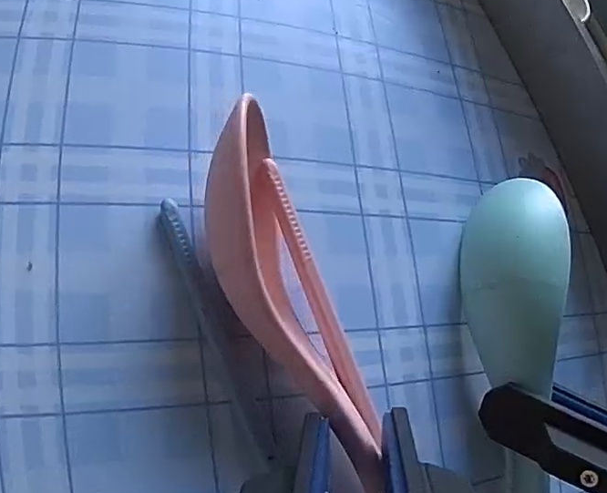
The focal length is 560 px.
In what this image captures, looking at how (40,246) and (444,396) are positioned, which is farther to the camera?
(444,396)

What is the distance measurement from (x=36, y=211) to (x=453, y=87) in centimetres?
15.4

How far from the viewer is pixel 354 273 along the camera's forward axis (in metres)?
0.162

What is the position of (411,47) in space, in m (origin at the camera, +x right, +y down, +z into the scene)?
(0.040, -0.076, 0.203)

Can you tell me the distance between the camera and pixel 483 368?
0.533 ft

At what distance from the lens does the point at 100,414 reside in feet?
0.397

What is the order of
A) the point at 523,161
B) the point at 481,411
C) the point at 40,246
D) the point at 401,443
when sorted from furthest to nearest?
the point at 523,161 > the point at 481,411 > the point at 40,246 > the point at 401,443

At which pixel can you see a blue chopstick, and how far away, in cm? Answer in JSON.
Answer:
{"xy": [207, 311], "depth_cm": 14.0}

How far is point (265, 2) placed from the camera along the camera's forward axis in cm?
17.9

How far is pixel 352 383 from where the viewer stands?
0.130 metres

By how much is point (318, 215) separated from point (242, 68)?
0.052 metres

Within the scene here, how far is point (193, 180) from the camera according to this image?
14.9cm

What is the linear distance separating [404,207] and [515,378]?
0.209 feet

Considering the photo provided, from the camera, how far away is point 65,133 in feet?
0.451

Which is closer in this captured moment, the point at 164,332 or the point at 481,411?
the point at 164,332

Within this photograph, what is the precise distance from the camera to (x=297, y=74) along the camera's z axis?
175 millimetres

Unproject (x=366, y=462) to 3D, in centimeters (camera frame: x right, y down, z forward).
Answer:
(1.4, 4.9, 12.1)

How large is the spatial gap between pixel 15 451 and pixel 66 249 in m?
0.050

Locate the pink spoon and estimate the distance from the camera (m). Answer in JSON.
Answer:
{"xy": [252, 229], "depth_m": 0.126}
